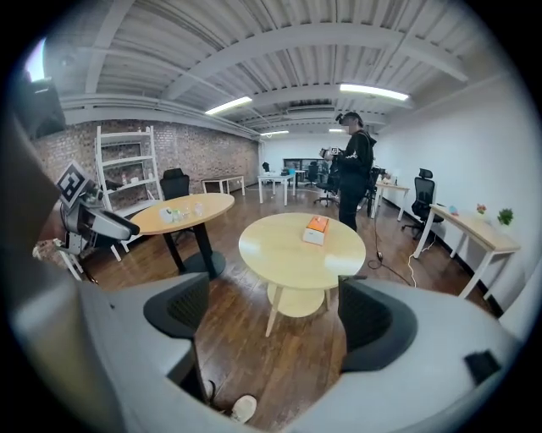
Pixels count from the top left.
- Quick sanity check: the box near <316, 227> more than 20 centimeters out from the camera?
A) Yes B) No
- A) Yes
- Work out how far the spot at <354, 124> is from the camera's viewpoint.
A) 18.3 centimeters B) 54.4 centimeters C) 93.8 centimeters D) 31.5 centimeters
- C) 93.8 centimeters
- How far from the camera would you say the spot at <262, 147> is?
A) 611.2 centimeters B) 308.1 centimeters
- A) 611.2 centimeters
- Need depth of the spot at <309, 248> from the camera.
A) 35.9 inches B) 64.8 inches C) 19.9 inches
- C) 19.9 inches
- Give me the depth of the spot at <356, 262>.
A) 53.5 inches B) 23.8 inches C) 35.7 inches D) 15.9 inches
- D) 15.9 inches
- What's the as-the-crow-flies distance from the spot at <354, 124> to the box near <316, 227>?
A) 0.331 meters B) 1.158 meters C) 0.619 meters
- B) 1.158 meters
